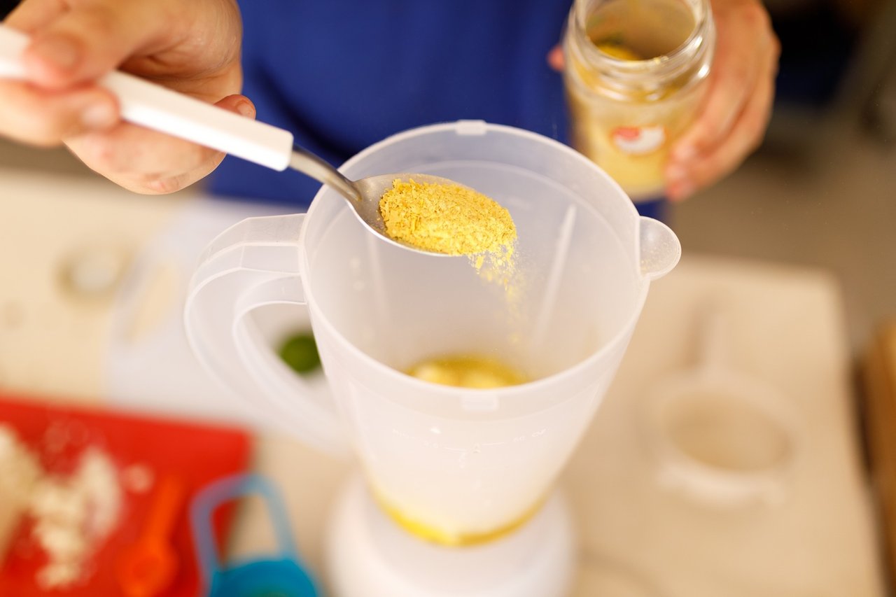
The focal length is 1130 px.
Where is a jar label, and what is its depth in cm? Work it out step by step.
Pixel: (638, 139)
Opposite edges: (612, 139), (665, 138)
Span in the image = sqrt((665 - 612)**2 + (139 - 138)**2) = 53 px
True span ~ 2.8 cm
Depth = focal length * true span / span in the image = 1130 * 2.8 / 53 = 59.7 cm
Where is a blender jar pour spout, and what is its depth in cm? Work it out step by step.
Pixel: (656, 248)
Opposite edges: (652, 218), (661, 277)
Span in the image = sqrt((661 - 652)**2 + (277 - 218)**2) = 60 px
True span ~ 2.6 cm
Depth = focal length * true span / span in the image = 1130 * 2.6 / 60 = 49.0 cm
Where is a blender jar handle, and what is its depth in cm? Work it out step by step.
Pixel: (237, 338)
Opposite edges: (229, 229), (307, 442)
Span in the image = sqrt((307 - 229)**2 + (442 - 229)**2) = 227 px
True span ~ 10.3 cm
Depth = focal length * true span / span in the image = 1130 * 10.3 / 227 = 51.3 cm
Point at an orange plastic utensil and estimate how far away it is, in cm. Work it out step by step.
Pixel: (153, 545)
Opposite edges: (136, 596), (175, 477)
Span in the image = sqrt((175 - 136)**2 + (596 - 477)**2) = 125 px
True span ~ 7.1 cm
Depth = focal length * true span / span in the image = 1130 * 7.1 / 125 = 64.2 cm
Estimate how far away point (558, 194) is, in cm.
52.7
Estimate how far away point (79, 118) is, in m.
0.417
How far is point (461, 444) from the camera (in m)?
0.502
